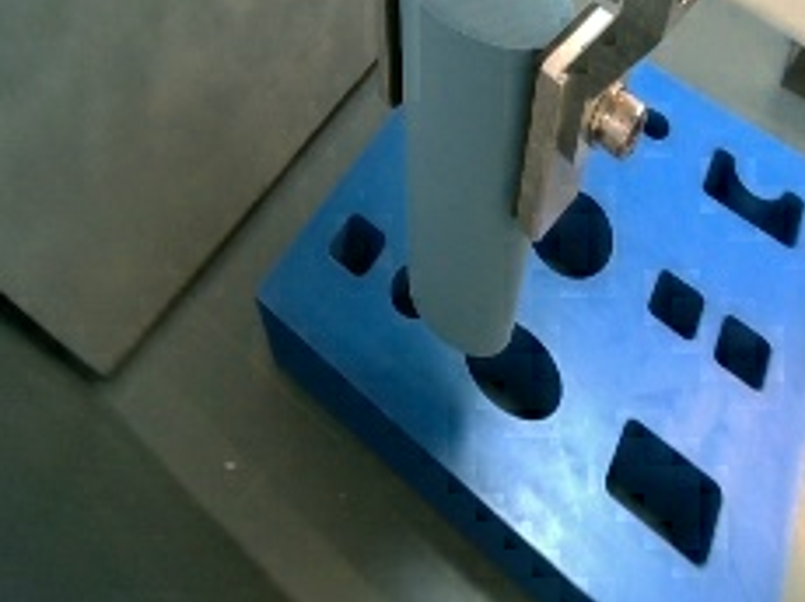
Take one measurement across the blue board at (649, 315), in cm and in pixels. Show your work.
True size: about 24.4 cm
Edge pixels: (465, 534), (789, 152)
Apparent size = sqrt((789 - 465)^2 + (534 - 152)^2) = 501 px
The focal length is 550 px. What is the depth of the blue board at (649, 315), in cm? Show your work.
Depth = focal length * true size / apparent size = 550 * 24.4 / 501 = 26.8 cm
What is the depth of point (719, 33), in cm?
44.4
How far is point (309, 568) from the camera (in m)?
0.246
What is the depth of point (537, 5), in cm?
11.9
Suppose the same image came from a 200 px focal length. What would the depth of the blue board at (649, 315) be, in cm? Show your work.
Depth = focal length * true size / apparent size = 200 * 24.4 / 501 = 9.7 cm
